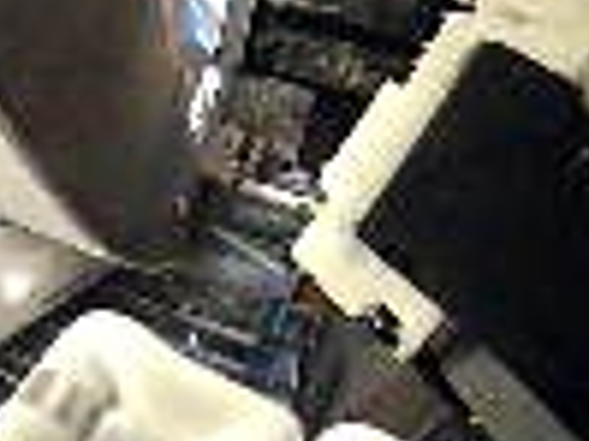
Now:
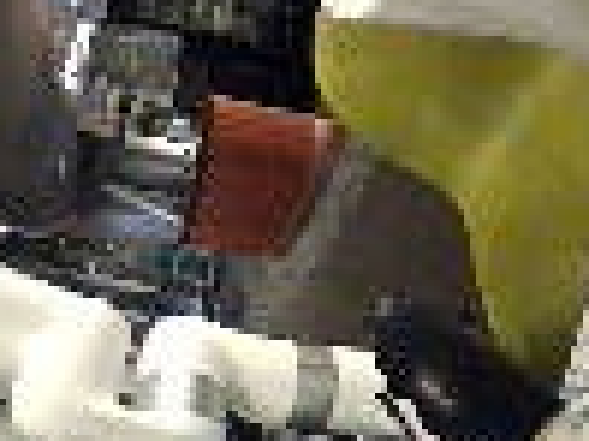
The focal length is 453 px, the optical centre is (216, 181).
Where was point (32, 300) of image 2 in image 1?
[207, 401]
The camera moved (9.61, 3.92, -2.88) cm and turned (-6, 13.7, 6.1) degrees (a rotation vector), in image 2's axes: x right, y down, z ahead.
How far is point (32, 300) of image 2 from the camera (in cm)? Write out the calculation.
Match in image 1: (207, 401)
Lens distortion: too large to triangulate
Estimated depth: about 41.4 cm
